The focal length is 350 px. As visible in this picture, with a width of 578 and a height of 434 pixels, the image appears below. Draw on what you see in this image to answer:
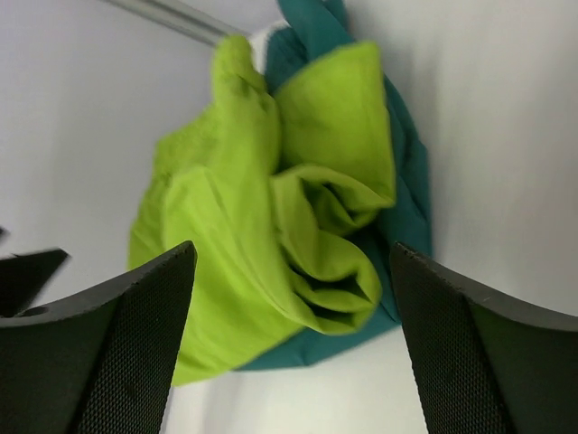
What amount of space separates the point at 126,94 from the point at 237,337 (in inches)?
14.91

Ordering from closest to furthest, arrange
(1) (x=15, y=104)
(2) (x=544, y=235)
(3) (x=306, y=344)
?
(2) (x=544, y=235) → (3) (x=306, y=344) → (1) (x=15, y=104)

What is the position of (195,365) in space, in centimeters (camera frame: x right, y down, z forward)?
(-8.4, 12.9, 30.0)

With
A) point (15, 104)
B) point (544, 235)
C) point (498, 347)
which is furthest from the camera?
point (15, 104)

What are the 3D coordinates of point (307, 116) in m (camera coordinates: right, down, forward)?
(0.011, -0.073, 0.258)

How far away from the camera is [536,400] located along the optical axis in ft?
0.206

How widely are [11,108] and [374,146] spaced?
17.47 inches

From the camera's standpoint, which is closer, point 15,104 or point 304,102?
point 304,102

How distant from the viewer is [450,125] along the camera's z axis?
0.228 meters

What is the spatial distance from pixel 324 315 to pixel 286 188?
0.075 m

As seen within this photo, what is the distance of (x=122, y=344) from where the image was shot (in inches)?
3.34

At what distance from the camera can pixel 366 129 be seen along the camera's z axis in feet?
0.703

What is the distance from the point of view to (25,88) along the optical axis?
1.370 ft

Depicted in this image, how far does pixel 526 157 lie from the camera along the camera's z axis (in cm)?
18.7

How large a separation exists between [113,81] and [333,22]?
0.327m

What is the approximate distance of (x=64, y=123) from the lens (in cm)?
44.4

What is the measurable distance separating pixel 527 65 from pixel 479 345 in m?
0.187

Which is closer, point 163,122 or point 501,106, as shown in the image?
point 501,106

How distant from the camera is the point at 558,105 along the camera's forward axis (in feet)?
0.588

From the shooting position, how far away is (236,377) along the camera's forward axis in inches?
15.38

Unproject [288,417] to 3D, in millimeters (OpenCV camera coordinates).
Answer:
(-4, 175, 302)

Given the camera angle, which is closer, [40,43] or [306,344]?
[306,344]

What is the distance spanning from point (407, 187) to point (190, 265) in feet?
0.461
